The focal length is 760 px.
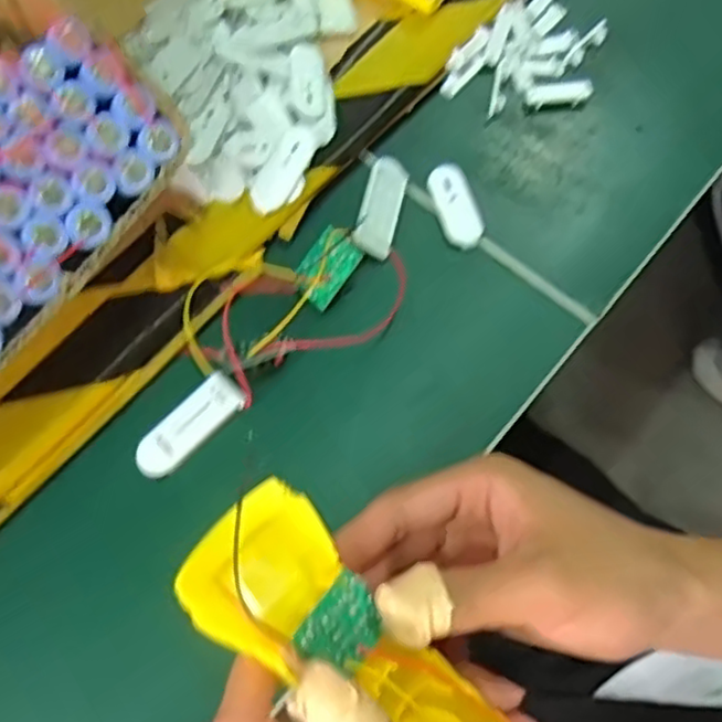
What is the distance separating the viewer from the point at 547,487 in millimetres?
292

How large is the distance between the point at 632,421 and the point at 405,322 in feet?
2.636

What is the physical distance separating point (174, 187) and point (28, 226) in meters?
0.099

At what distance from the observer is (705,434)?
3.555ft

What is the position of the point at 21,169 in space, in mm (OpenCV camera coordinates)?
(-141, -80, 315)

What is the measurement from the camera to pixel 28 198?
0.316m

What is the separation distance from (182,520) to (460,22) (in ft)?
1.053

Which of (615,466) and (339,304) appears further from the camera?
(615,466)

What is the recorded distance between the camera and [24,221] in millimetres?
315

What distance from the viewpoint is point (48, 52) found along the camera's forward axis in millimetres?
322

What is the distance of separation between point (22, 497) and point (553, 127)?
0.341m

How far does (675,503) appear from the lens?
3.557 feet

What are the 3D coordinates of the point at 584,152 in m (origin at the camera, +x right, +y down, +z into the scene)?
(0.124, -0.116, 0.422)

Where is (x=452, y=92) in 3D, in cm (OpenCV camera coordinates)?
(5.3, -15.7, 44.2)

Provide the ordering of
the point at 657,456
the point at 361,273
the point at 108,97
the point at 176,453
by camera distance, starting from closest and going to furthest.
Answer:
the point at 108,97
the point at 176,453
the point at 361,273
the point at 657,456

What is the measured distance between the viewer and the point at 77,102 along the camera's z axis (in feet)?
1.064

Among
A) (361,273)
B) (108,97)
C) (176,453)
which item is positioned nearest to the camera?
(108,97)

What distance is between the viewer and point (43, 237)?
31.6 centimetres

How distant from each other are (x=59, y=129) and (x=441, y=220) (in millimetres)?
195

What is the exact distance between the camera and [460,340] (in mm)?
391

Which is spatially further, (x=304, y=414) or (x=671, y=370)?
(x=671, y=370)

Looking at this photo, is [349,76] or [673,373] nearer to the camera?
[349,76]

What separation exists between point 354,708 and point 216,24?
1.172ft
